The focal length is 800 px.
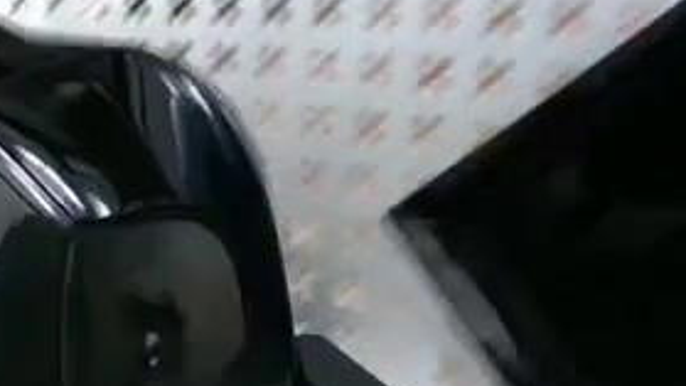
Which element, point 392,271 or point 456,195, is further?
point 392,271

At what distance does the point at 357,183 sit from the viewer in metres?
0.165

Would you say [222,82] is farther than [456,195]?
Yes

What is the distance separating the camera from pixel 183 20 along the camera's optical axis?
0.568 feet

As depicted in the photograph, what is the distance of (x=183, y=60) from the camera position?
0.174m

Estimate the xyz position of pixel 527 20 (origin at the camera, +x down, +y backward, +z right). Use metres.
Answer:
(-0.031, -0.153, 0.033)

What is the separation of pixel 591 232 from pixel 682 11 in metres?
0.035

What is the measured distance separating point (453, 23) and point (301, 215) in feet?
0.159

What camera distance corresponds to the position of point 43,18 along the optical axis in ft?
0.603

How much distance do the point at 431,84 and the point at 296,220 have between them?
3.9cm

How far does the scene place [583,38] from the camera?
0.151 m

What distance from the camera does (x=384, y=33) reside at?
0.526ft

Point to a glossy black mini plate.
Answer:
[79, 306]

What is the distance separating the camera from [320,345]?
0.337 feet

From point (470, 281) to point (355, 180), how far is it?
0.125ft

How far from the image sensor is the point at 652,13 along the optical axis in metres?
0.147

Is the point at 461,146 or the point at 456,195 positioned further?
the point at 461,146

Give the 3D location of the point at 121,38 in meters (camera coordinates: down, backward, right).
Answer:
(-0.035, -0.178, -0.050)
